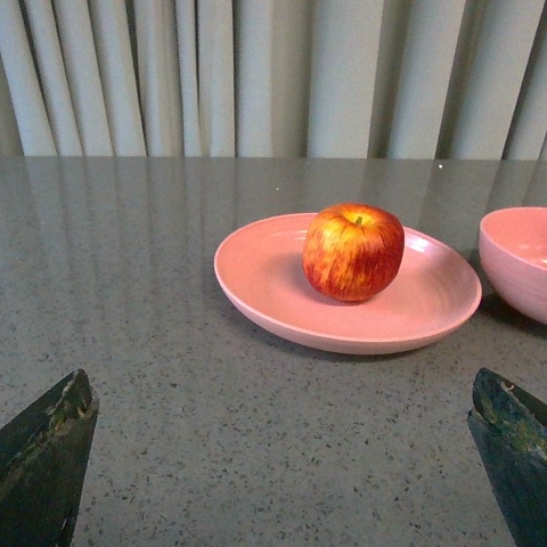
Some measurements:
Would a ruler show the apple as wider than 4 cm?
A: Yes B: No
A: Yes
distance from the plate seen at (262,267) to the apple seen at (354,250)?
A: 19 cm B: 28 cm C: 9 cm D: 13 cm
C: 9 cm
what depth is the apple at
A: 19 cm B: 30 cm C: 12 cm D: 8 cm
B: 30 cm
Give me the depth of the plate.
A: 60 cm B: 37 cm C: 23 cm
B: 37 cm
